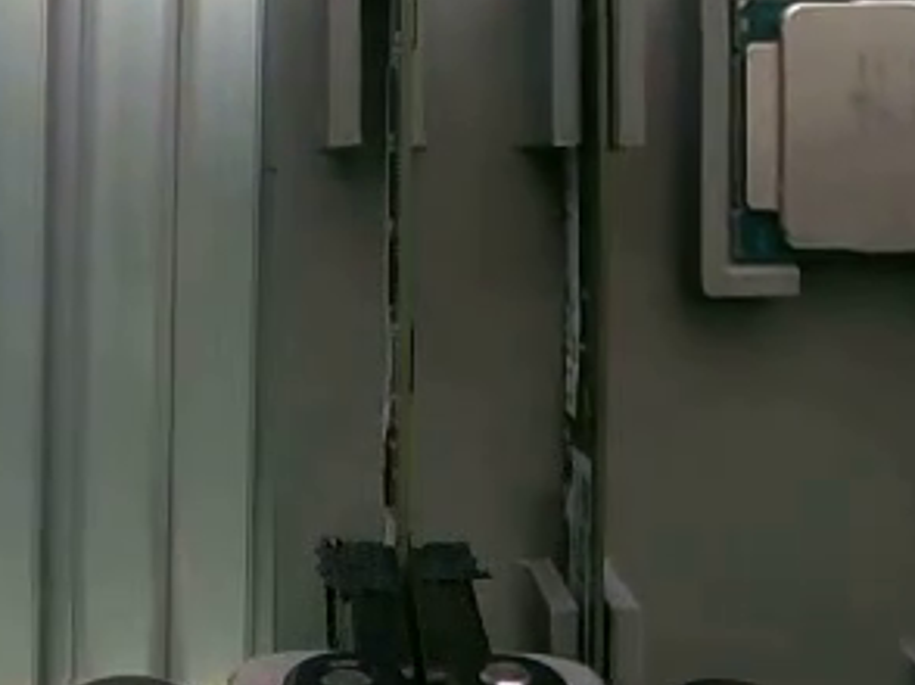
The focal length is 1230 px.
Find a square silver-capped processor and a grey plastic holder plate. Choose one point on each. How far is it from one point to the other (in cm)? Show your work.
Square silver-capped processor: at (888, 79), depth ≈ 20.9 cm
Grey plastic holder plate: at (872, 459), depth ≈ 22.4 cm
Offset across the image ≈ 6.8 cm
Depth offset = 22.4 - 20.9 = 1.5 cm
Straight-line distance = √(offset across the image² + depth offset²) = √(6.8² + 1.5²) = 7.0 cm
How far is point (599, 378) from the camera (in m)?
0.198
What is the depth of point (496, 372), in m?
0.221
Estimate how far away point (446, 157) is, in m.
0.221
